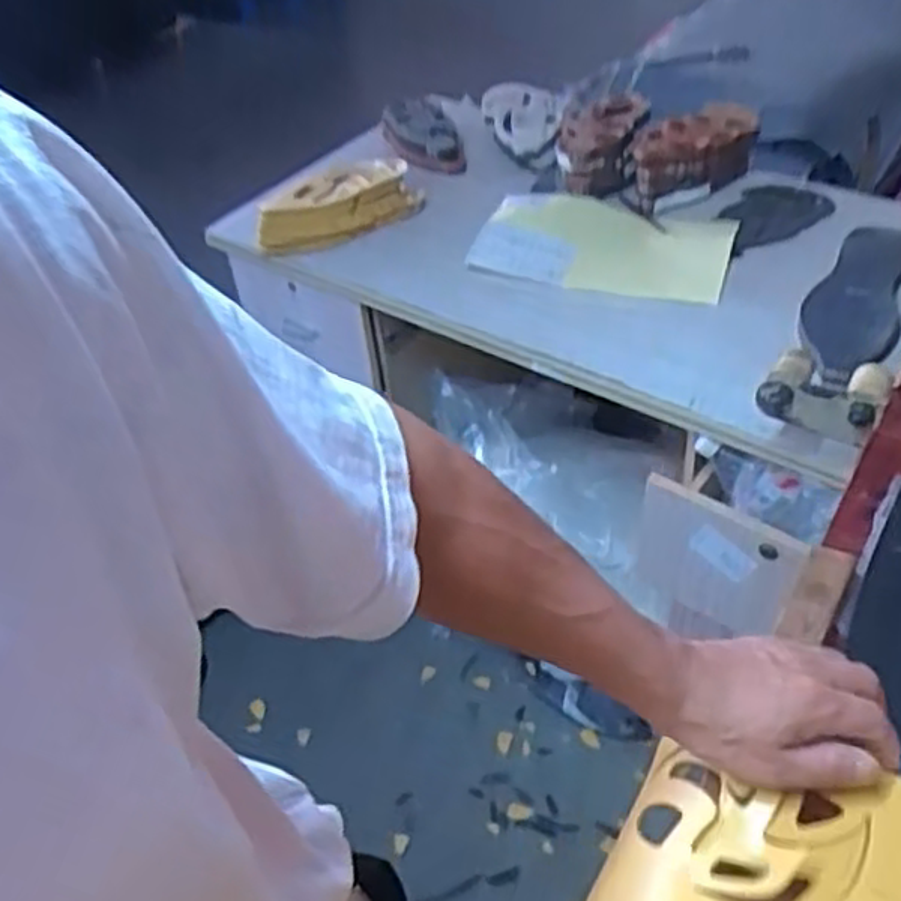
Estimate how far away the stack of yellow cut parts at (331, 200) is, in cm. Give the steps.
Opposite edges: (257, 232), (406, 174)
True size ≈ 24.5 cm
Size in the image = √((406 - 257)² + (232 - 174)²) = 160 px
Focal length ≈ 960 px
Distance from the camera = focal length × true size / size in the image = 960 × 24.5 / 160 = 147.0 cm
